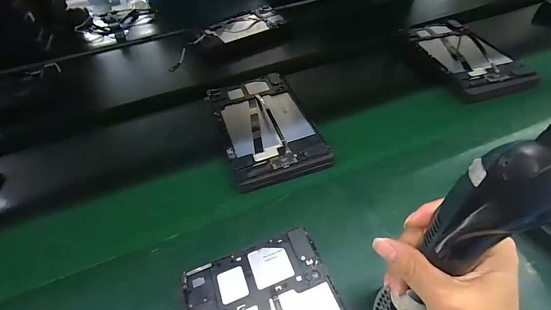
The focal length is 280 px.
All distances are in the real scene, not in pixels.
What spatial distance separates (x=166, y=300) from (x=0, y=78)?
71.6 centimetres

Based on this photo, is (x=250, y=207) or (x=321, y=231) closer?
(x=321, y=231)

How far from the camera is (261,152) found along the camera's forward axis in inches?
17.23

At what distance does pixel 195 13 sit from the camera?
1.366m

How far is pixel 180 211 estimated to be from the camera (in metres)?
0.395

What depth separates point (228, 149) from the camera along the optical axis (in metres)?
0.446

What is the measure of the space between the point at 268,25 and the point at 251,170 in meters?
0.488

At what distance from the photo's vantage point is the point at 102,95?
30.79 inches

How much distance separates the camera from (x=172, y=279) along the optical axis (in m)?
0.334

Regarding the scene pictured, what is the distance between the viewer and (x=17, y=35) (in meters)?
0.732

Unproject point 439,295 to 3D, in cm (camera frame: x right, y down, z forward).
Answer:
(10.8, 9.3, 18.4)

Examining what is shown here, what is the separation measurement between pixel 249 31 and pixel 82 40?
652 millimetres

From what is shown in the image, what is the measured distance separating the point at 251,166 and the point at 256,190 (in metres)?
0.036

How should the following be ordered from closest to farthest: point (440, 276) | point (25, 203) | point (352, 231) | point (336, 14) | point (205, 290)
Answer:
point (440, 276) < point (205, 290) < point (352, 231) < point (25, 203) < point (336, 14)

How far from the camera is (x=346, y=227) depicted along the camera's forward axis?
35.4 centimetres

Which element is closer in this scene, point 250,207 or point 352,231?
point 352,231

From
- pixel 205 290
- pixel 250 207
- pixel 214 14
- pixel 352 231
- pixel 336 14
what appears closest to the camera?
pixel 205 290

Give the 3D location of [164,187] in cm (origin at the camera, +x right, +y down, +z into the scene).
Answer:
(-16.5, 4.9, 41.5)

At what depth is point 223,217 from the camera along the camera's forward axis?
0.391m

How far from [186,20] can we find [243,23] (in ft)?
2.408

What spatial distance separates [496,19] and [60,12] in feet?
4.266

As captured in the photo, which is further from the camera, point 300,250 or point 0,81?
point 0,81

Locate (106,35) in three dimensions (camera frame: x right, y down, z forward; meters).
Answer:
(-0.521, -0.368, 0.860)
